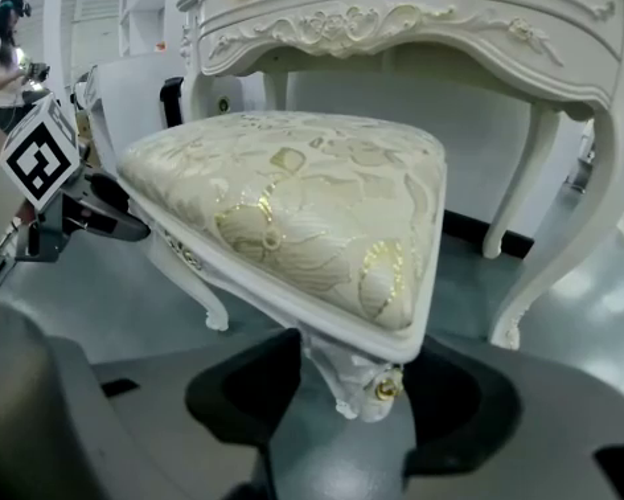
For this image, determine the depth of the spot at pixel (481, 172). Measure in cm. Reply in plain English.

About 47.5 cm from the camera.

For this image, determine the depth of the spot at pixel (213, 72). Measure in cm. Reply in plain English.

About 32.8 cm from the camera.

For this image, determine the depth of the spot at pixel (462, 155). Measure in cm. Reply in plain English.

About 48.4 cm from the camera.

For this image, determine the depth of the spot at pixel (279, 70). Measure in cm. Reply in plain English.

About 55.4 cm from the camera.

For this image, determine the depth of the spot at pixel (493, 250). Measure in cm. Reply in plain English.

About 52.5 cm from the camera.

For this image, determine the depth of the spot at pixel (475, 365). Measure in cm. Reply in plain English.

About 4.4 cm from the camera.

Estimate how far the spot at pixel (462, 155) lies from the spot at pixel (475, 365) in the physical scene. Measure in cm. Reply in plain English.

70.6 cm

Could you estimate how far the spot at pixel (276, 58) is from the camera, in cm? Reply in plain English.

Estimated at 51.9 cm.

